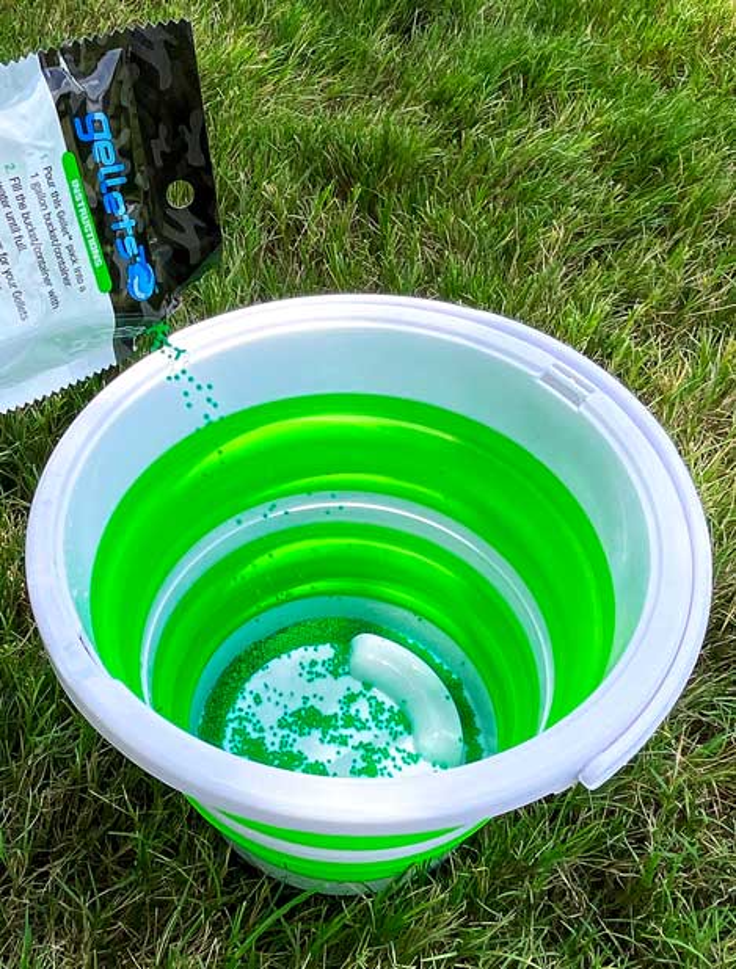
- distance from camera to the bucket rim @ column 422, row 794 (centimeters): 48.5
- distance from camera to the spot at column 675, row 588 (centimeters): 52.9
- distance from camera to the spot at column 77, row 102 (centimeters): 56.5
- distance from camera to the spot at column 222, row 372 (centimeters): 60.8
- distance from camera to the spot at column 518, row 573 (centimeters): 65.9
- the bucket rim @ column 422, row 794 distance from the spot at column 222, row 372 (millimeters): 194
